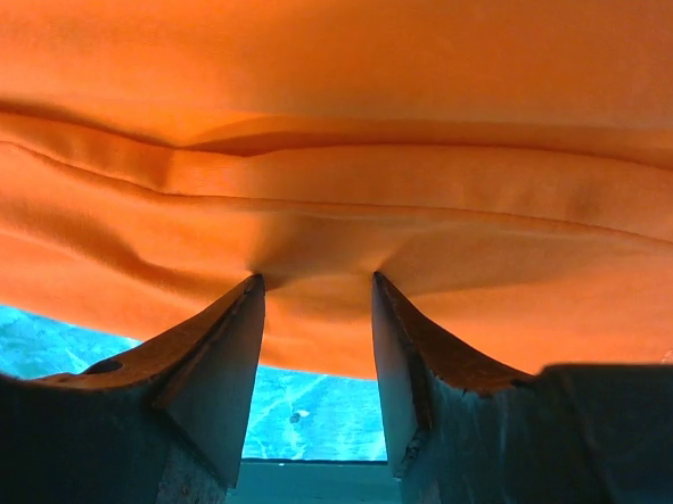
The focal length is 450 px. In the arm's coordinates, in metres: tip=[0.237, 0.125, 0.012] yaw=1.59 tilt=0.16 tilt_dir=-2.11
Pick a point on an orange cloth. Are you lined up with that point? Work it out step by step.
Orange cloth: pixel (461, 127)
Going straight down, the gripper lands at: (316, 286)
Offset right in the picture ≈ 0.036 m
Offset up in the picture ≈ 0.060 m
Picture right, in the arm's axes = (cos(yaw), sin(yaw)) = (cos(1.59), sin(1.59)) = (-0.019, 1.000)
Picture up, in the arm's axes = (-sin(yaw), cos(yaw)) = (-1.000, -0.019)
Move = offset right × picture right + offset up × picture up = 0.036 × (-0.019, 1.000) + 0.060 × (-1.000, -0.019) = (-0.061, 0.035) m
New position = tip + move = (0.237, 0.125) + (-0.061, 0.035) = (0.176, 0.160) m
Distance to move = √((-0.061)² + 0.035²) = 0.070 m
Lined up (within 0.02 m)? 0.070 ≥ 0.02, so no
